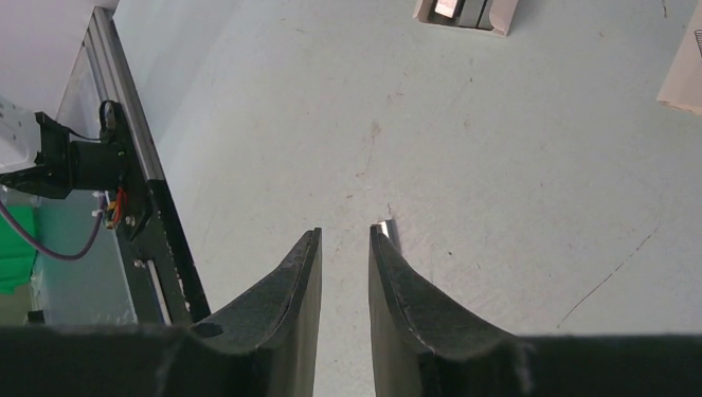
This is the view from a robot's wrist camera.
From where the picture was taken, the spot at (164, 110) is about 0.546 meters away.
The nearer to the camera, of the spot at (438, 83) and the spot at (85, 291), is the spot at (438, 83).
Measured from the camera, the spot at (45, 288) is 0.869 meters away.
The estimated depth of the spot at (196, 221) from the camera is 0.485 meters.
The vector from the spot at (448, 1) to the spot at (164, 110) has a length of 0.398 meters.
